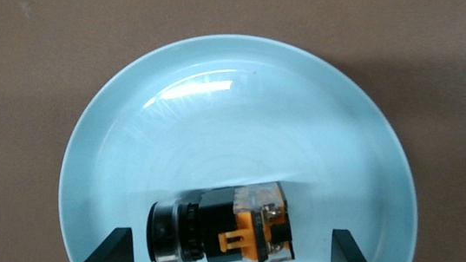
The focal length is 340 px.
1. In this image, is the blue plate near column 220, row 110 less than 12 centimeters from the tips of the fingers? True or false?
True.
